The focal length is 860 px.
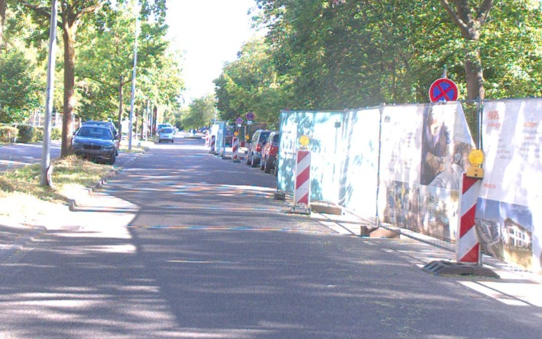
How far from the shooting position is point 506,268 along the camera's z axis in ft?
32.7

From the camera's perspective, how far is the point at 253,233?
42.7ft

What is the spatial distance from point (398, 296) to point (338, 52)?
1042 inches

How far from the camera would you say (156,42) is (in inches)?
2189

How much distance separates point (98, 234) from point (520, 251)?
5949mm

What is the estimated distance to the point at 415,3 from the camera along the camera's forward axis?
29747 mm

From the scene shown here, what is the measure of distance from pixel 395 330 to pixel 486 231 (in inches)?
145

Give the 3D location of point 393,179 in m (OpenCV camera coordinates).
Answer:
(1.86, 0.15, 13.27)

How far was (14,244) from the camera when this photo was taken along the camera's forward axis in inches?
432

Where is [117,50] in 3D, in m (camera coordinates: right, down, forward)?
(-10.01, -7.41, 55.51)

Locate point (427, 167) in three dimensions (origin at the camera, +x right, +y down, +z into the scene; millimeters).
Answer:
(2144, -34, 11916)

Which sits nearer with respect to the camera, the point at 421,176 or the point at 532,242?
the point at 532,242

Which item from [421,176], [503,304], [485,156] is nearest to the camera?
[503,304]

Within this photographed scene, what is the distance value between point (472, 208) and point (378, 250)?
1837 millimetres

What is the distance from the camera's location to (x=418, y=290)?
8808mm

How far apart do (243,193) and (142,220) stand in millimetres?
6425

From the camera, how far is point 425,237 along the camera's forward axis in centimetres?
1411

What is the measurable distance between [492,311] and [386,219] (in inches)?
217

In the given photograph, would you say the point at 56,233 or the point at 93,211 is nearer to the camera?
the point at 56,233

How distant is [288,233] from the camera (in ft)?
42.9

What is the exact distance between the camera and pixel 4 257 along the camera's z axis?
32.8 ft

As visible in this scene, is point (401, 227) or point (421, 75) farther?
point (421, 75)

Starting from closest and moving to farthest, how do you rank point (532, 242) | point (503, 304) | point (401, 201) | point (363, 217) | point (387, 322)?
point (387, 322) < point (503, 304) < point (532, 242) < point (401, 201) < point (363, 217)
